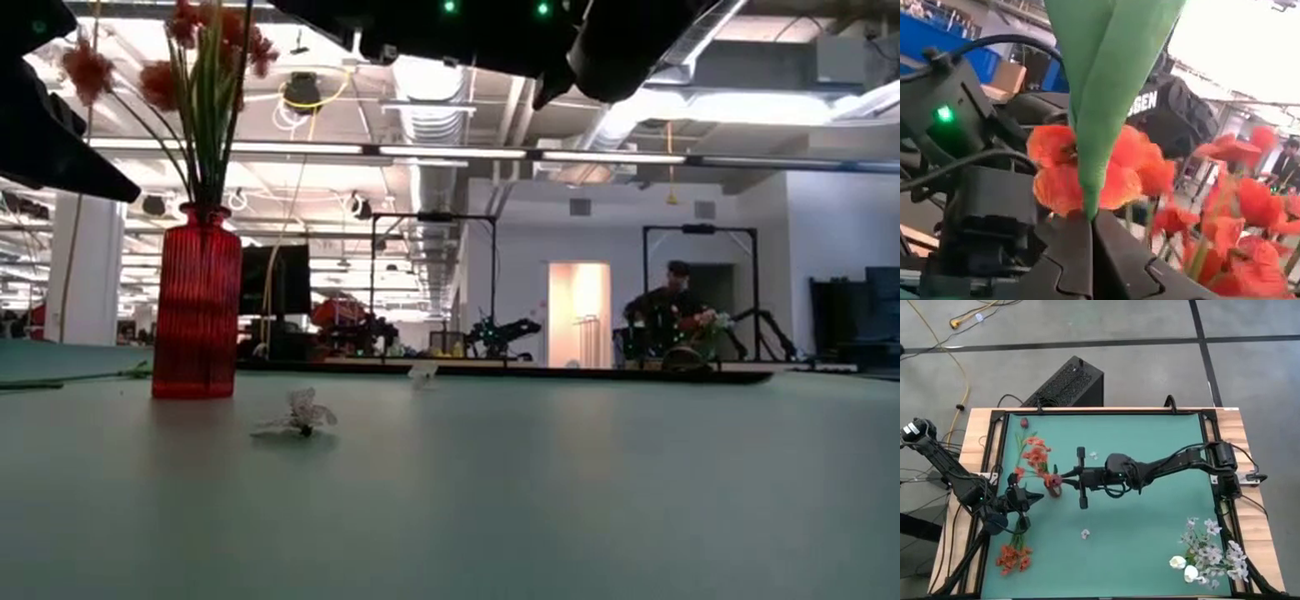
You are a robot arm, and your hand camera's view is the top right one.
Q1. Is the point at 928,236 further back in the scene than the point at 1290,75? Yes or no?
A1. No

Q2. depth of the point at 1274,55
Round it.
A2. 4.2 m

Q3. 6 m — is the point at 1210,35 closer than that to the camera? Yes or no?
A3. Yes

